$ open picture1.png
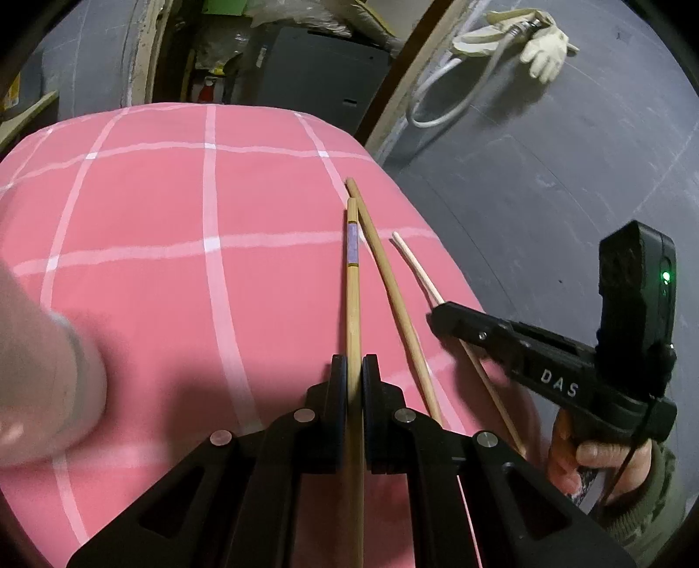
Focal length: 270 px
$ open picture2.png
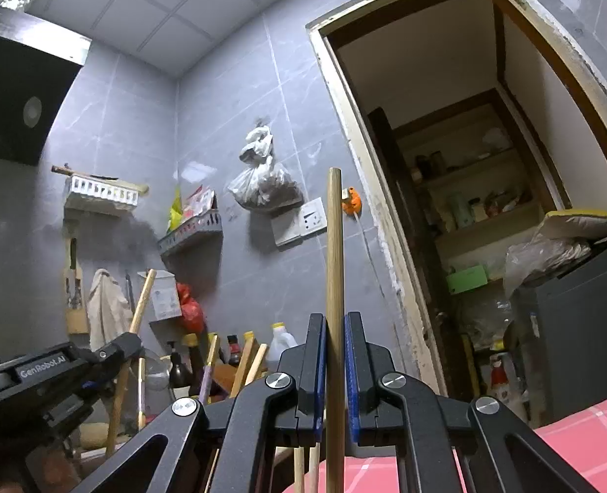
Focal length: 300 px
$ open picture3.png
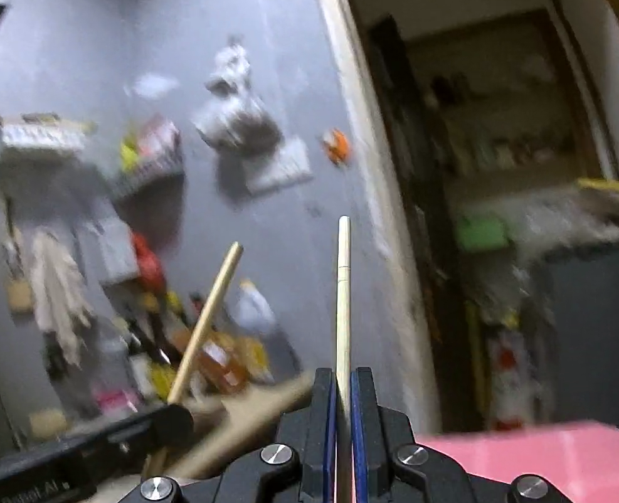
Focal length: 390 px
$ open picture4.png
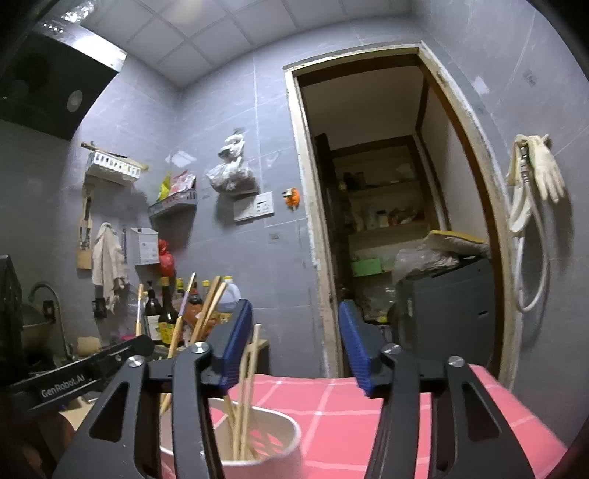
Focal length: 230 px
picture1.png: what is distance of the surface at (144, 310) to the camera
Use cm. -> 10.2 cm.
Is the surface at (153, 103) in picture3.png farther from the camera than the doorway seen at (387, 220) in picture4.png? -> No.
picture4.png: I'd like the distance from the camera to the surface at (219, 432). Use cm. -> 12.5 cm.
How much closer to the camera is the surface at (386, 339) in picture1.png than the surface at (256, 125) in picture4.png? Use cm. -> 74.6 cm.
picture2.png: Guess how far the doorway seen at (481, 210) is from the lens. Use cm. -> 171.0 cm.
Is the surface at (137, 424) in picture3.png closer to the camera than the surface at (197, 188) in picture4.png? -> Yes.
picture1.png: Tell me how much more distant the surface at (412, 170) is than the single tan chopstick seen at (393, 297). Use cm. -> 64.7 cm.
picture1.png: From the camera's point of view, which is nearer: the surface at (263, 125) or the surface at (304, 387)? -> The surface at (304, 387).
